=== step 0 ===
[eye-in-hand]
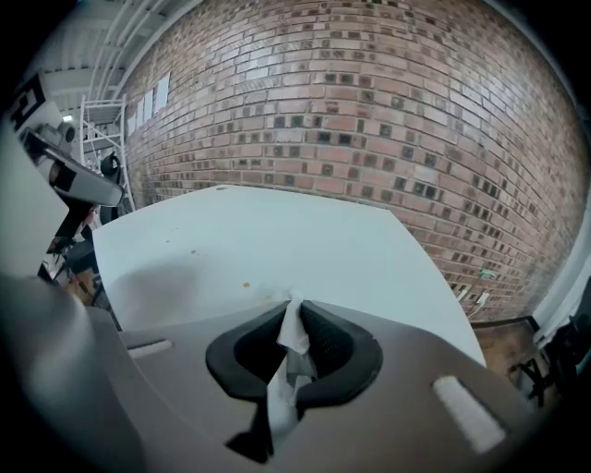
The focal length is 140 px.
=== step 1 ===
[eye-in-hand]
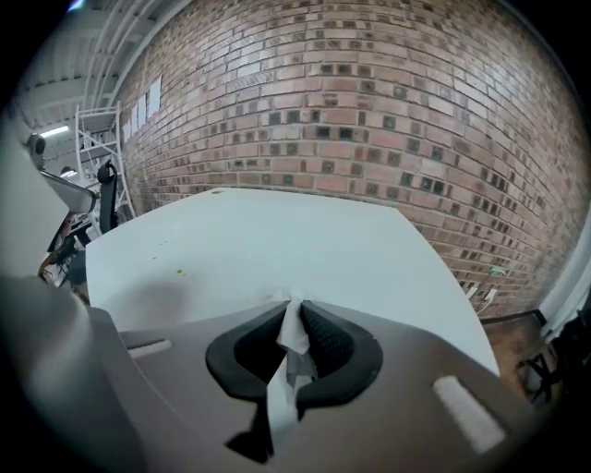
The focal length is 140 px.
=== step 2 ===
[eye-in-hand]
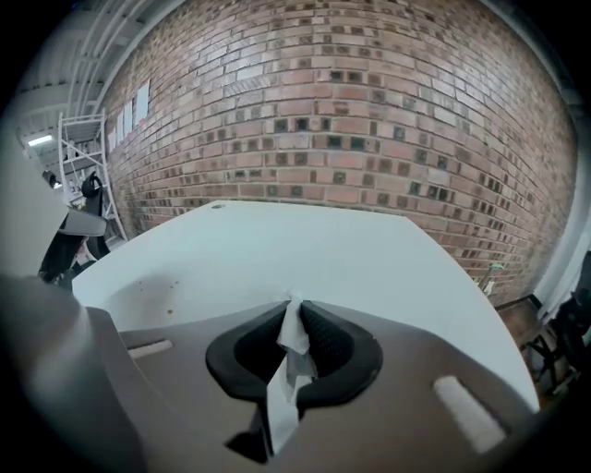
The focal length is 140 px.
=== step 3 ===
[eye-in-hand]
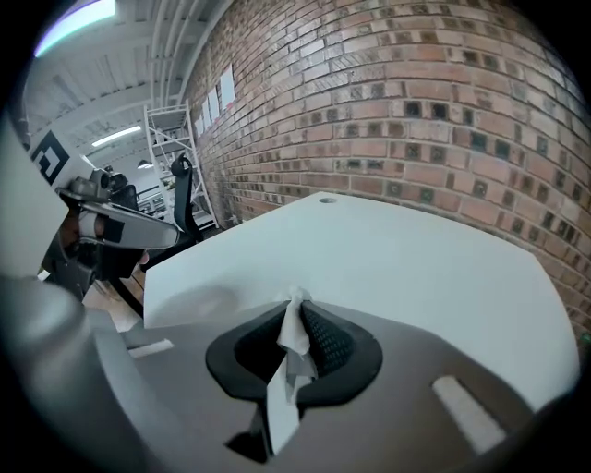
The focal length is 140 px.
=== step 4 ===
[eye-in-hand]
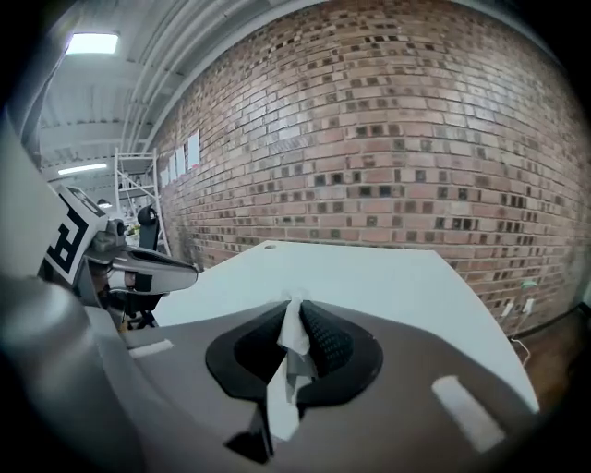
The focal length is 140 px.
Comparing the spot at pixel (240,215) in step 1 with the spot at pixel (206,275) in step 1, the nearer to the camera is the spot at pixel (206,275) in step 1.
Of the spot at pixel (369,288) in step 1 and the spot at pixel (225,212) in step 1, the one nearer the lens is the spot at pixel (369,288) in step 1.
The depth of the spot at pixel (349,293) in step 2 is 0.162 m.
